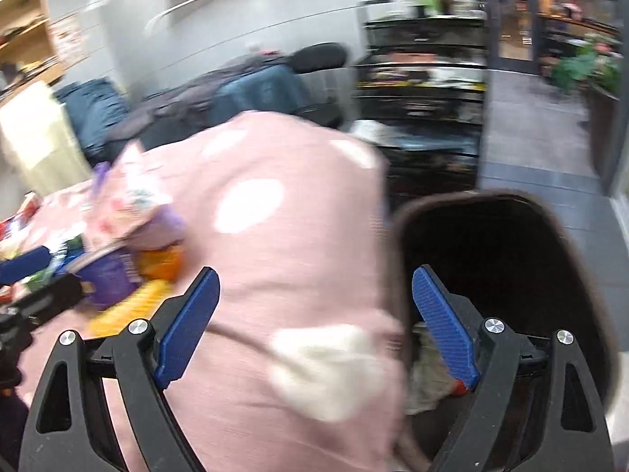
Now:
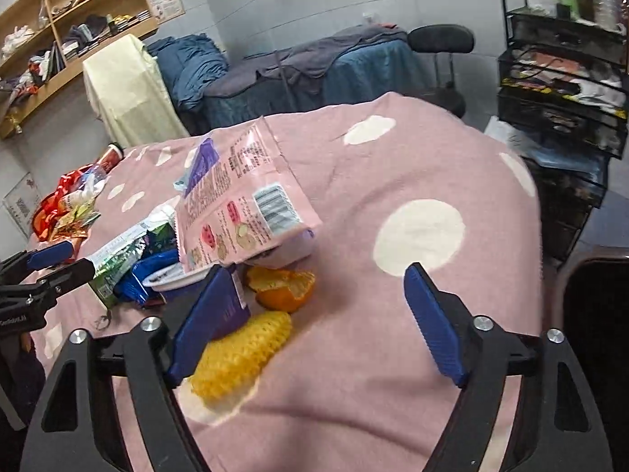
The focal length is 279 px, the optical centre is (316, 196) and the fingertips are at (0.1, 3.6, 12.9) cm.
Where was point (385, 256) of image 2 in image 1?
[223, 223]
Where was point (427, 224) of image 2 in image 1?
[254, 196]
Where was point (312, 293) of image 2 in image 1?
[180, 262]
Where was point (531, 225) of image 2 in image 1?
[357, 186]
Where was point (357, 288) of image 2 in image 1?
[207, 248]
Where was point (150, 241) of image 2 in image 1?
[69, 249]
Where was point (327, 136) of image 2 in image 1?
[194, 154]
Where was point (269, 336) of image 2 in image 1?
[149, 297]
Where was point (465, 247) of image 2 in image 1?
[283, 205]
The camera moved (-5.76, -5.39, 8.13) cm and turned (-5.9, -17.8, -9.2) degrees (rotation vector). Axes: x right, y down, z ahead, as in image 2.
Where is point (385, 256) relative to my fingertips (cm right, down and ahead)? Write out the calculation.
Same point in image 1: (223, 223)
Lens distortion: too large to triangulate
Depth by eye ≈ 19.7 cm
Right of the camera ≈ 5.1 cm
Down from the camera ≈ 4.4 cm
Offset = (right, down, depth) − fingertips = (5.1, 4.4, 19.7) − (0.1, 3.6, 12.9) = (5.0, 0.8, 6.8) cm
Between the fingers? no
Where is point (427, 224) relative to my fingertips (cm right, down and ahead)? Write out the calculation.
Same point in image 1: (254, 196)
Lens distortion: too large to triangulate
Depth by eye ≈ 19.8 cm
Right of the camera ≈ 8.4 cm
Down from the camera ≈ 2.1 cm
Offset = (right, down, depth) − fingertips = (8.4, 2.1, 19.8) − (0.1, 3.6, 12.9) = (8.3, -1.5, 6.9) cm
Between the fingers? no
